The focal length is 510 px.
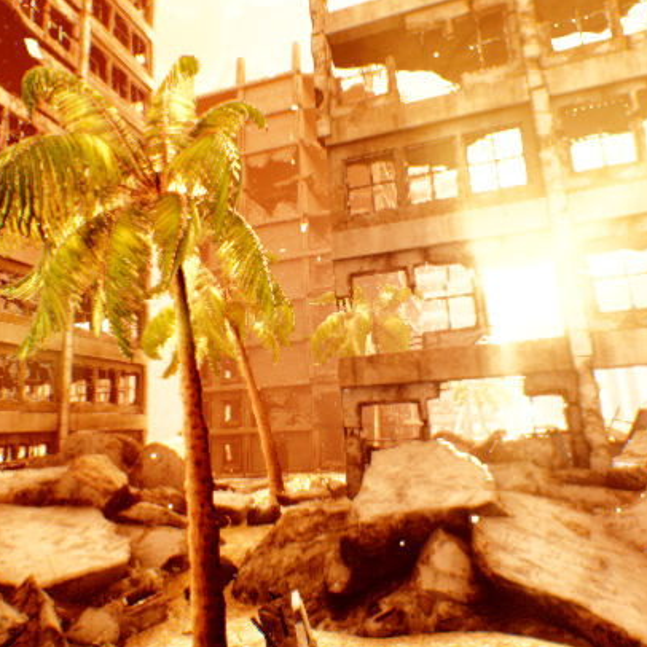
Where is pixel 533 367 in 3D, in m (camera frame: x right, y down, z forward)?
(4.23, 0.87, 10.34)

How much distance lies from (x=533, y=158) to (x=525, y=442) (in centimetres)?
611

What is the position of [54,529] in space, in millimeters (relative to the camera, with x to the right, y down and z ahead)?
(-5651, 4319, 10802)

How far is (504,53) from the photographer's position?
1440cm

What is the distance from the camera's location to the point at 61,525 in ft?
36.2

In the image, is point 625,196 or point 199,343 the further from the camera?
point 199,343

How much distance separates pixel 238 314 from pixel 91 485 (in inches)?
392

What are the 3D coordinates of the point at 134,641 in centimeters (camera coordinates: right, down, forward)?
(-303, 507, 827)

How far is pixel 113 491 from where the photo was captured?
12329 mm

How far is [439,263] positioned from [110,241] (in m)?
7.06

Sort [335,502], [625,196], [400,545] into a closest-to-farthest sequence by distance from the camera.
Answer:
[400,545], [625,196], [335,502]

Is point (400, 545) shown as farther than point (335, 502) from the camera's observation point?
No

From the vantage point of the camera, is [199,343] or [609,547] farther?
[199,343]

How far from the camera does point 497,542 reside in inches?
271

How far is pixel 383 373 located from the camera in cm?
1125

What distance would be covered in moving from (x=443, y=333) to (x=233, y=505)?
7.24m

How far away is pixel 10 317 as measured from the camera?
17802 mm

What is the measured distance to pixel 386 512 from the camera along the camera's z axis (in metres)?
7.61

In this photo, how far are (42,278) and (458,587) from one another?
29.3 feet

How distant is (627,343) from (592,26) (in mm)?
9342

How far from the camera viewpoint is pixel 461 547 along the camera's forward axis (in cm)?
712

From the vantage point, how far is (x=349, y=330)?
26004 millimetres

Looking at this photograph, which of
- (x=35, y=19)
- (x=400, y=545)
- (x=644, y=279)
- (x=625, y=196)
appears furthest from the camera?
(x=644, y=279)
